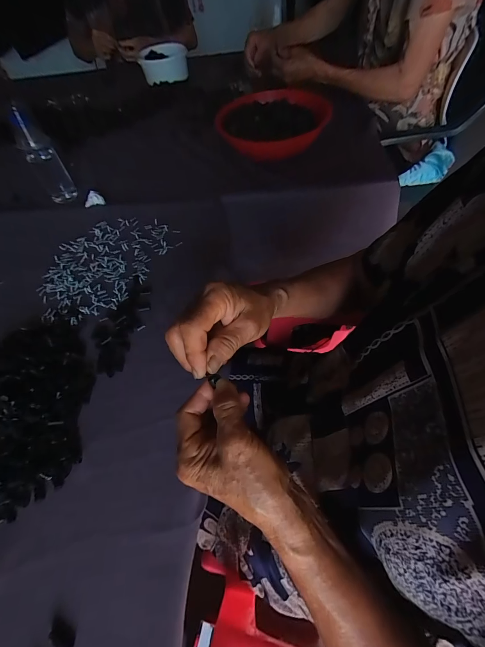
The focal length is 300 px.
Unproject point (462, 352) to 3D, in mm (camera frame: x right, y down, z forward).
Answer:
(141, 19, 193)

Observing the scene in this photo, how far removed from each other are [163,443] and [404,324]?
0.30 metres

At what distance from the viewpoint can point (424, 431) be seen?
20.6 centimetres

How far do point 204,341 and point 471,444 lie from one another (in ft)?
0.60

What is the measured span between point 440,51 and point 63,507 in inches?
41.26

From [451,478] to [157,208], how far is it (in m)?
0.66

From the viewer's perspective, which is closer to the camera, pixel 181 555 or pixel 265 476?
pixel 265 476

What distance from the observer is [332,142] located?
30.66 inches

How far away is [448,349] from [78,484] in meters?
0.39

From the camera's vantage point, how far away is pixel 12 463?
34.7 centimetres

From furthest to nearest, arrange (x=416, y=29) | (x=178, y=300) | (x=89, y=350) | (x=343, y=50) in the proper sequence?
(x=343, y=50) > (x=416, y=29) > (x=178, y=300) > (x=89, y=350)

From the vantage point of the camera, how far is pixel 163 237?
57.1 cm

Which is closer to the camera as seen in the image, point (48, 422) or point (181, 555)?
point (181, 555)

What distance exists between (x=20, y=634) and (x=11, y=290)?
463mm

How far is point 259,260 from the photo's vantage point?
0.71m

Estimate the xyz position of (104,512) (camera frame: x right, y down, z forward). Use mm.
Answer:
(-150, 206, 328)

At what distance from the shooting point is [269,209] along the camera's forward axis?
634 mm

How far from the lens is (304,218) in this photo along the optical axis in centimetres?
65.3

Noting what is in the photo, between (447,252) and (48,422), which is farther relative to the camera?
(48,422)

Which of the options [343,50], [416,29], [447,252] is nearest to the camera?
[447,252]

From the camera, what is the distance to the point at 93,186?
0.86 meters

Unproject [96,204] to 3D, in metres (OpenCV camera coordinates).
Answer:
(-0.312, -0.255, 0.644)

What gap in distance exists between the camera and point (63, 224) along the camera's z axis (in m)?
0.63
